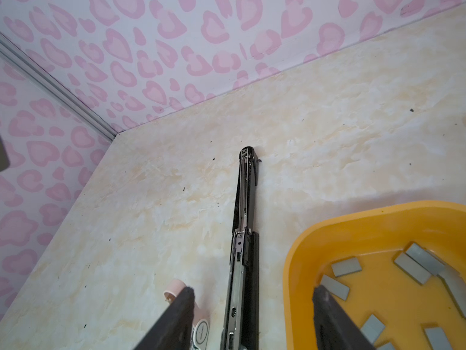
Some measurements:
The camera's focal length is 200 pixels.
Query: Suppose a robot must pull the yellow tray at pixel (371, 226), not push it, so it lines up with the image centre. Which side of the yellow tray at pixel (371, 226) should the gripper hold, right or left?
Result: Left
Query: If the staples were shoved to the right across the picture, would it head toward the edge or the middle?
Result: The edge
